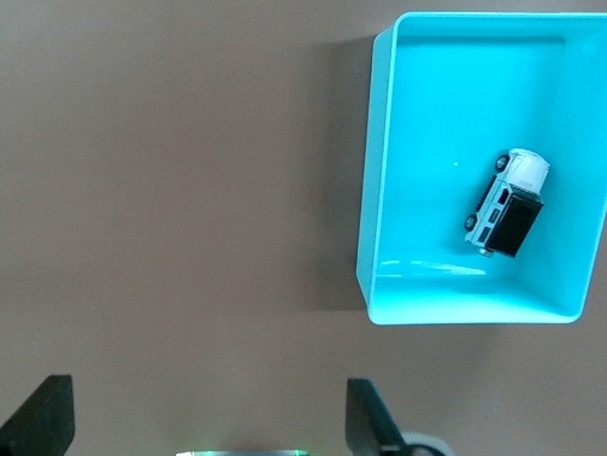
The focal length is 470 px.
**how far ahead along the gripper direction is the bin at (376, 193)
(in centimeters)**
32 cm

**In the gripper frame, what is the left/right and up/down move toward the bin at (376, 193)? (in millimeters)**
Right 149 mm and up 49 mm

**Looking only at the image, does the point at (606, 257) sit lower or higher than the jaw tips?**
Higher

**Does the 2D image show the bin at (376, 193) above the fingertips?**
Yes

